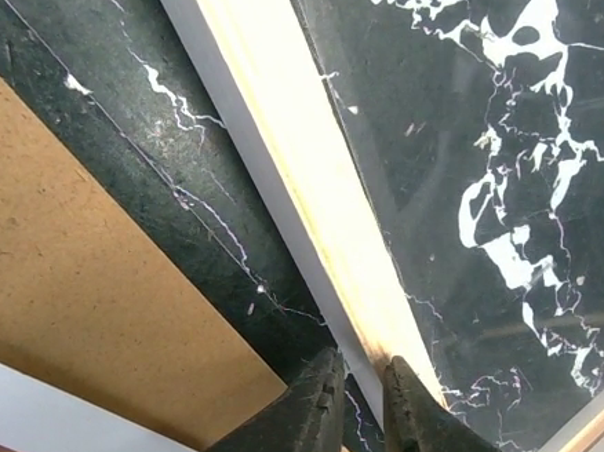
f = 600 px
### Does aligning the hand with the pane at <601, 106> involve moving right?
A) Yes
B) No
A

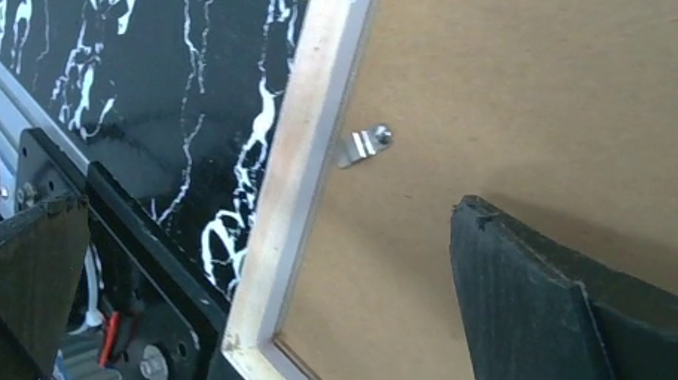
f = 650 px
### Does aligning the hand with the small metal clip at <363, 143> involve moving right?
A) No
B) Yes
B

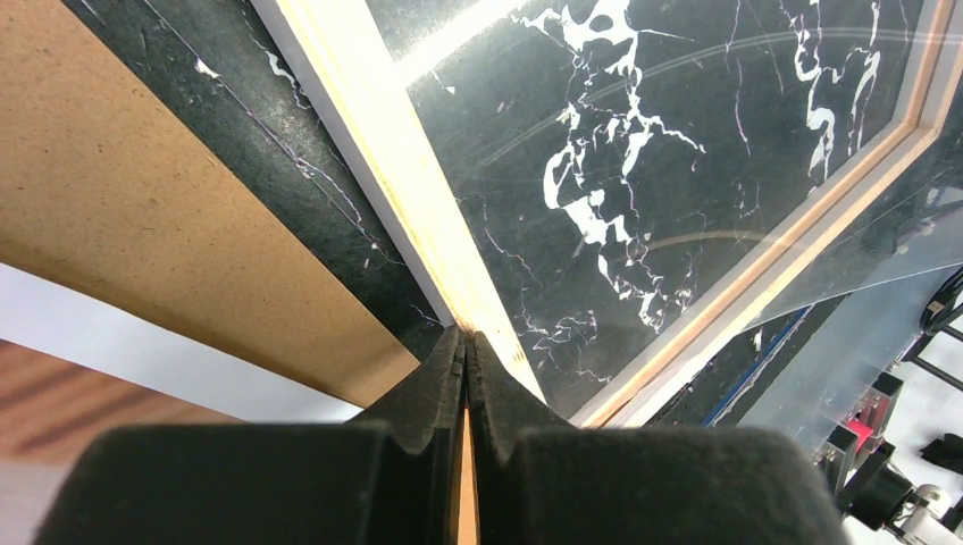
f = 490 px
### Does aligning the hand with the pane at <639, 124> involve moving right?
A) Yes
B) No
A

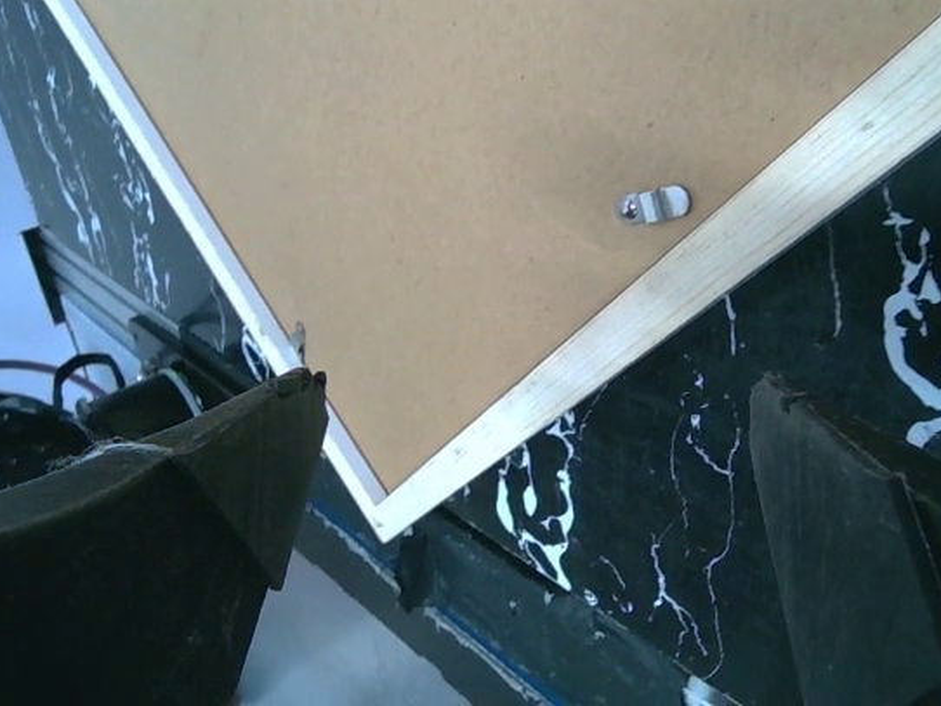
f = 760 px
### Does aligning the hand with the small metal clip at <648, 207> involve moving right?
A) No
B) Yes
B

